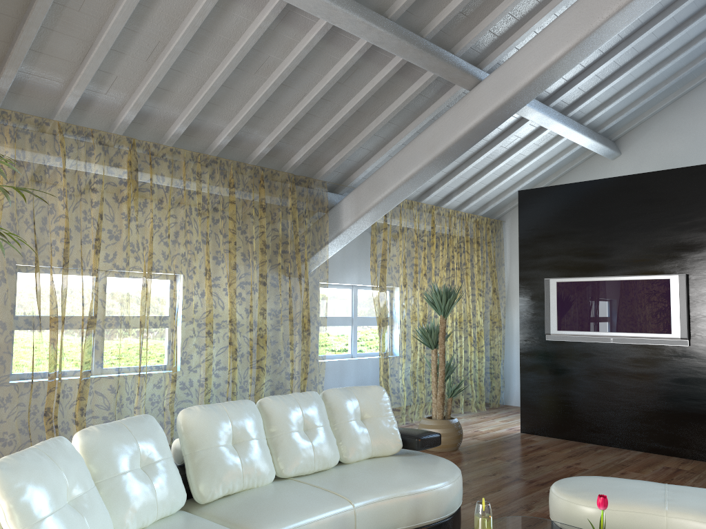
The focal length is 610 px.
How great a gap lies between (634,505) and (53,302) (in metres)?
17.1

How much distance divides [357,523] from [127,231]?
303 inches

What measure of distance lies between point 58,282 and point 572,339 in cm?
732

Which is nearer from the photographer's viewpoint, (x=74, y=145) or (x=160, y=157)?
(x=74, y=145)

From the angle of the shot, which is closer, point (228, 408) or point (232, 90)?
point (228, 408)

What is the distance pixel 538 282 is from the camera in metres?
6.45

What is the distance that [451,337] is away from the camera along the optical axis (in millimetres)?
19152

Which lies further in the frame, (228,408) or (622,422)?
(622,422)

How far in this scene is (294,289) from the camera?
11.0 m

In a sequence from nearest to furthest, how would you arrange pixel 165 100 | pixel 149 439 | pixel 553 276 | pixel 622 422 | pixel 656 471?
pixel 149 439 → pixel 165 100 → pixel 656 471 → pixel 622 422 → pixel 553 276

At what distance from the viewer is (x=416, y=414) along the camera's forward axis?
17.1 m

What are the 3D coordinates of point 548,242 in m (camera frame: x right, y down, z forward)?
(2.05, -0.23, 6.40)

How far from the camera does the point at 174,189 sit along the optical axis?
33.6 feet

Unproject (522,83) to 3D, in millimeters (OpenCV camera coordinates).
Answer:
(1370, -1465, 4949)

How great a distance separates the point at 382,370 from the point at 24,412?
870 cm

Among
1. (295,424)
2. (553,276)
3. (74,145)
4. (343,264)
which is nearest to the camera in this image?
(295,424)

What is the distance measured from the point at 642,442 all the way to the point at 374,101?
13.0ft

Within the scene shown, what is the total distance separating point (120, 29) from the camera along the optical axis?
3856mm

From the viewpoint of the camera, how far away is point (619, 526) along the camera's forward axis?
292cm

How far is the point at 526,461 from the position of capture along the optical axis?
521 centimetres

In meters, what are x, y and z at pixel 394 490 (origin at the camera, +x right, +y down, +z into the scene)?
(0.21, 1.13, 3.06)

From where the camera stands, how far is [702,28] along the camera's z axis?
610 centimetres

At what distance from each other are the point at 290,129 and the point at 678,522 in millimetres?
4007
